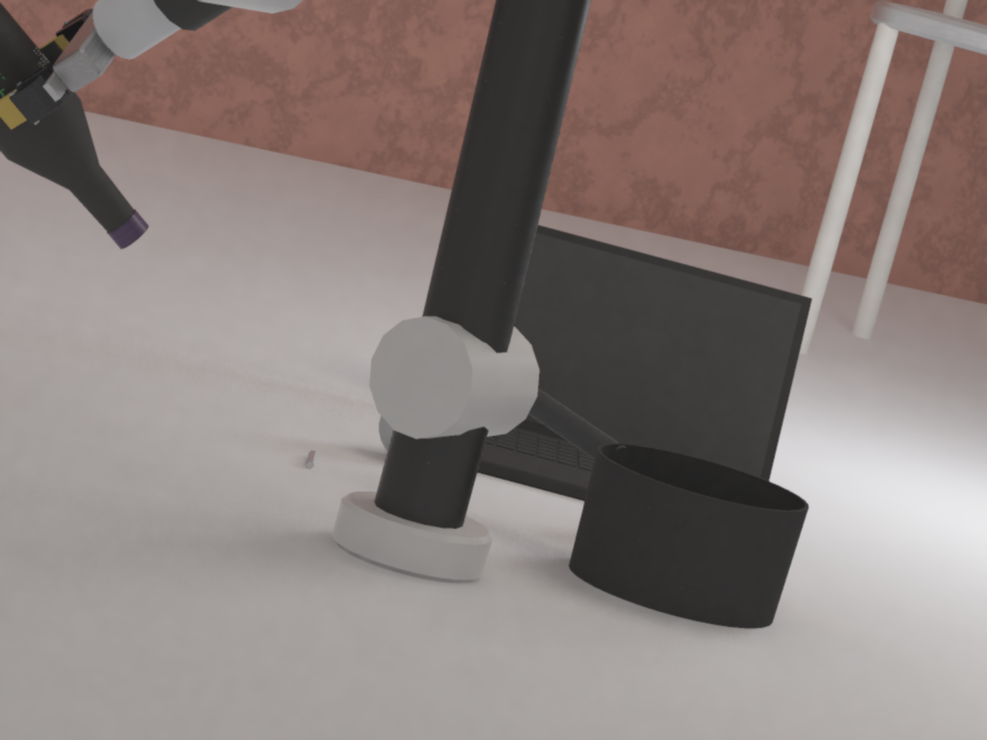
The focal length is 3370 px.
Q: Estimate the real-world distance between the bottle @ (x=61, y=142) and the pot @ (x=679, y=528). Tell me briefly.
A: Estimated: 1.9 ft.
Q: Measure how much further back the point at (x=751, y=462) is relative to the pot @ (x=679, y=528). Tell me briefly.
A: 1.9 ft farther.
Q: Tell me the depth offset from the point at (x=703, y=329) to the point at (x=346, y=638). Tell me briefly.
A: Looks like -3.1 ft.
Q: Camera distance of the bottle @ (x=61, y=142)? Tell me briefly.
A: Estimated at 8.7 ft.
